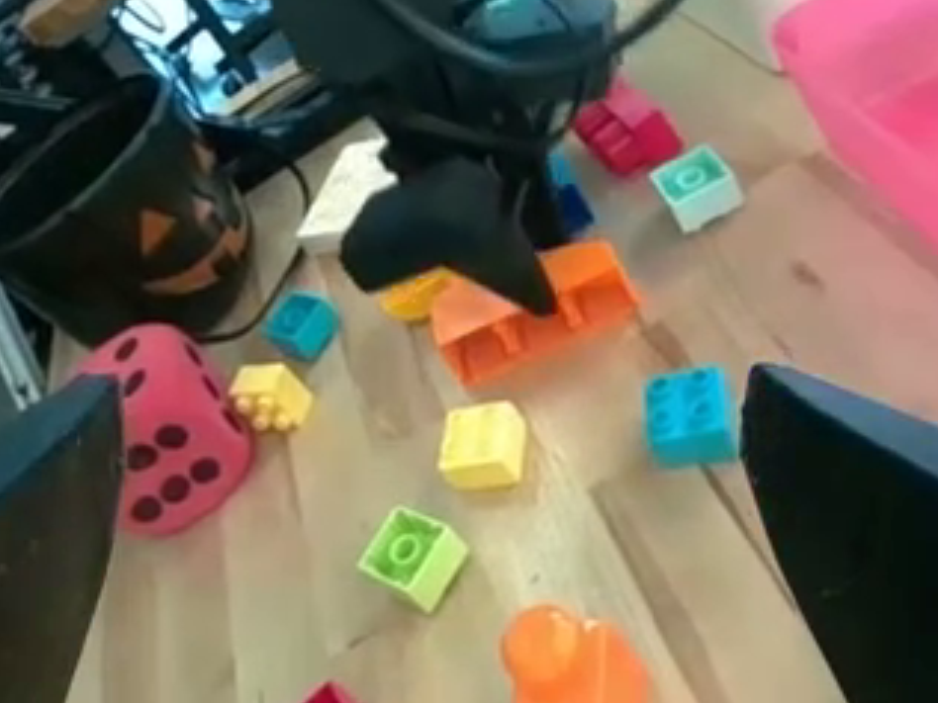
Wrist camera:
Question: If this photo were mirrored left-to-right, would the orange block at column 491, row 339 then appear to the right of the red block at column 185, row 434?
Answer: no

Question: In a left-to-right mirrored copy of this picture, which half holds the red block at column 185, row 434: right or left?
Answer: right

